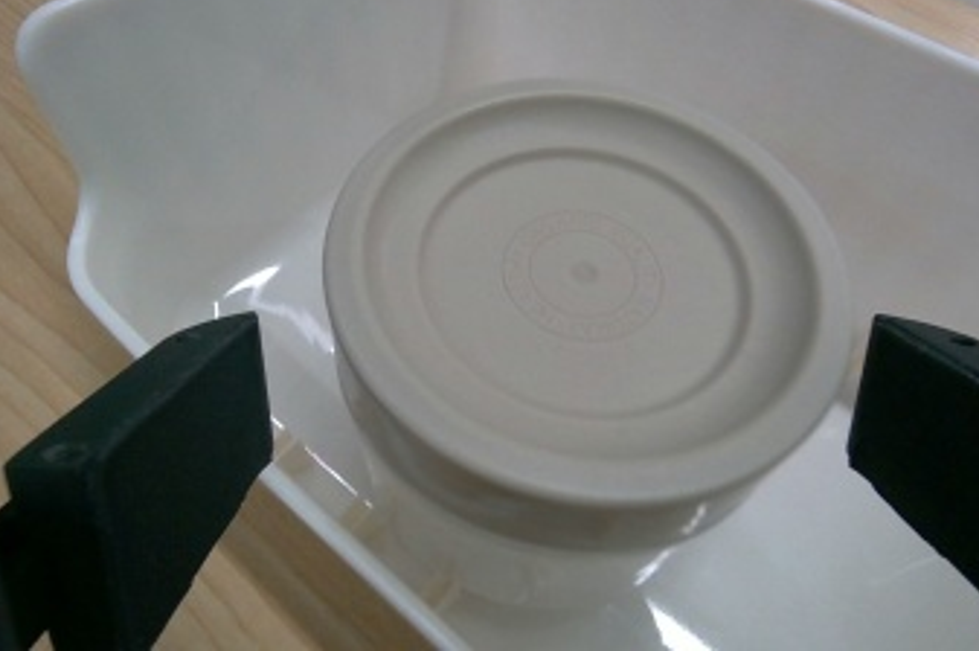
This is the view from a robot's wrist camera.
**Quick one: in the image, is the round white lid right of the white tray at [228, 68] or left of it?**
Right.

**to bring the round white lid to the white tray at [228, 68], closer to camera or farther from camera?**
Farther.

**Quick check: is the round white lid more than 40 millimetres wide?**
Yes.

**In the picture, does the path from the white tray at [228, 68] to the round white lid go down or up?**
Down.

